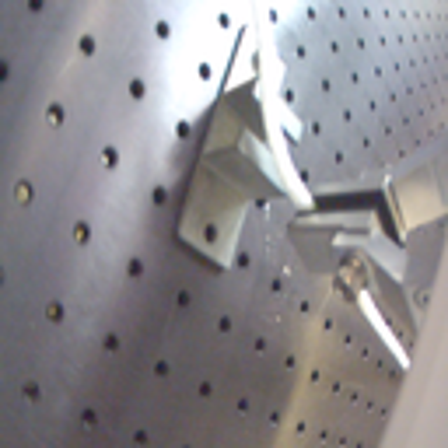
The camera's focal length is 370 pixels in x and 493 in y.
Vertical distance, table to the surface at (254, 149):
3 cm
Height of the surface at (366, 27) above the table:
0 cm
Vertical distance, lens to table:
14 cm
